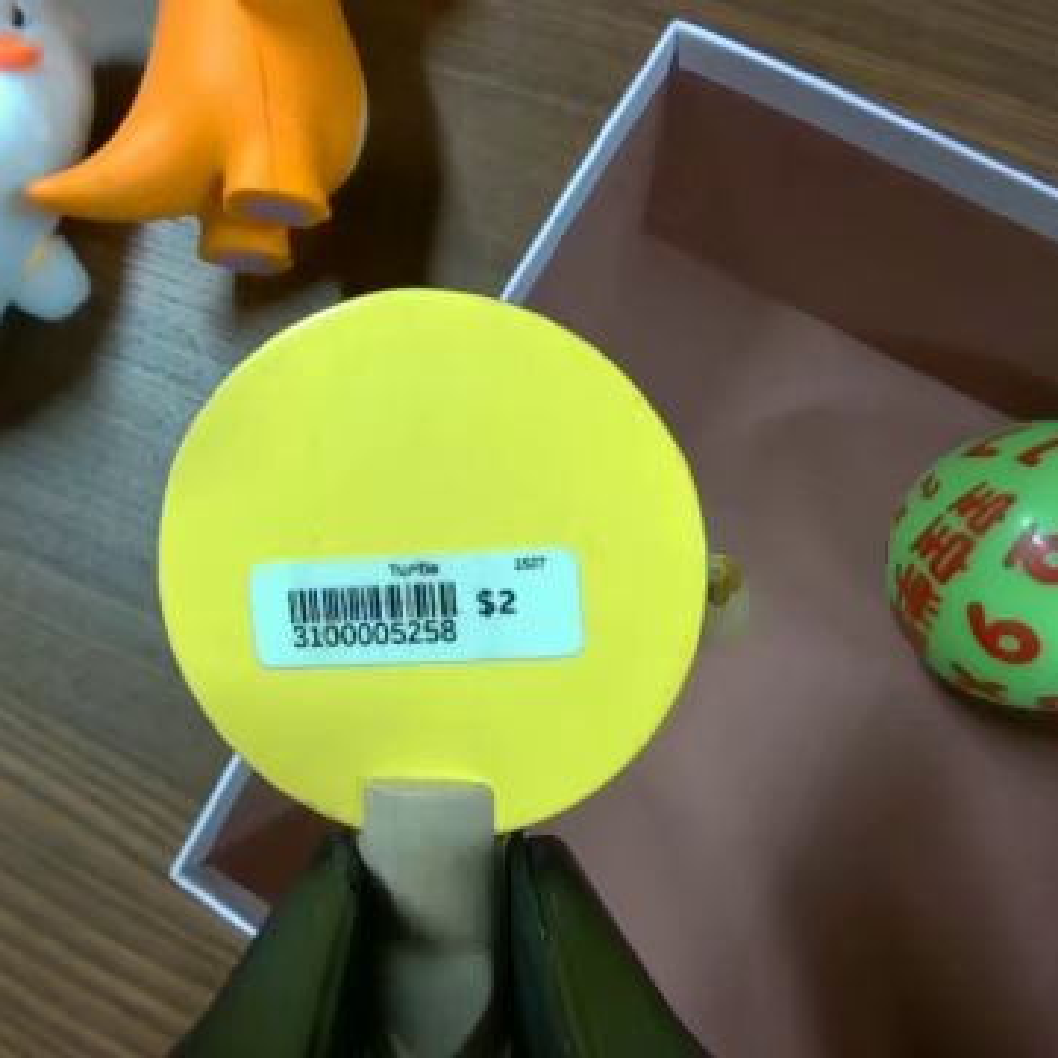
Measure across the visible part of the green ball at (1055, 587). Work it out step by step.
Physical size ≈ 6.2 cm
Endpoints: (1055, 421), (1055, 709)
Size in the image = 709 - 421 = 288 px
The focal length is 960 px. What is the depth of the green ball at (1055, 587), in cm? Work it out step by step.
Depth = focal length × physical size / size in the image = 960 × 6.2 / 288 = 20.7 cm
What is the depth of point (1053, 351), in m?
0.216
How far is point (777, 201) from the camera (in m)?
0.220
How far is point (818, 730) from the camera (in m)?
0.251
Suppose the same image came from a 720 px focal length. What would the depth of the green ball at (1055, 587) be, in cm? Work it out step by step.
Depth = focal length × physical size / size in the image = 720 × 6.2 / 288 = 15.5 cm
